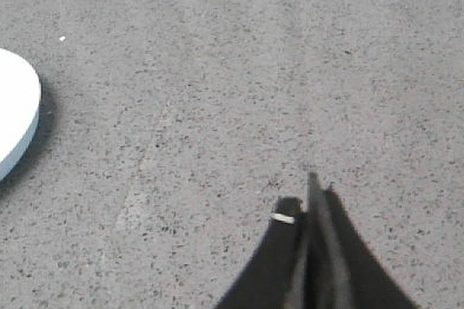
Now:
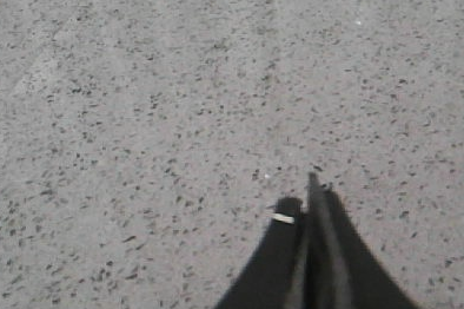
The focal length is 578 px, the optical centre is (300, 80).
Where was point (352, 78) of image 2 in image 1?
[380, 226]
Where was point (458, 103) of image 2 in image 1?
[463, 258]
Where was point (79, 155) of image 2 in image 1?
[174, 298]
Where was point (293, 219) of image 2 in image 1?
on the gripper
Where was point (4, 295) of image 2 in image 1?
out of view
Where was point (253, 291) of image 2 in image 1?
on the gripper
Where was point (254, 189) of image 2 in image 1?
out of view
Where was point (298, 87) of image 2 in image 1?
hidden
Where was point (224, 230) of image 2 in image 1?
out of view
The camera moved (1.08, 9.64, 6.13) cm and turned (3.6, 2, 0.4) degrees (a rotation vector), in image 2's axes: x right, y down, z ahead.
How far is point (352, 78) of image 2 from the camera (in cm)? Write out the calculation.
Same point in image 1: (380, 226)
Lens distortion: small
With the camera's turn undone = (380, 226) rotated by (-3.6, -2, -0.4) degrees = (362, 264)
Parallax in y = 264 - 78 = 186 px
Pixels from centre = 264 - 80 = 184 px
Depth = (focal length * move down - pixels from centre * move ahead) / parallax = (578 * 9.64 - 184 * 6.13) / 186 = (5571.92 - 1127.92) / 186 = 4444 / 186 = 23.9 cm
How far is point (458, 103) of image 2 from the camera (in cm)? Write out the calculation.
Same point in image 1: (463, 258)
Lens distortion: small
With the camera's turn undone = (463, 258) rotated by (-3.6, -2, -0.4) degrees = (446, 296)
Parallax in y = 296 - 103 = 193 px
Pixels from centre = 296 - 80 = 216 px
Depth = (focal length * move down - pixels from centre * move ahead) / parallax = (578 * 9.64 - 216 * 6.13) / 193 = (5571.92 - 1324.08) / 193 = 4247.84 / 193 = 22.0 cm
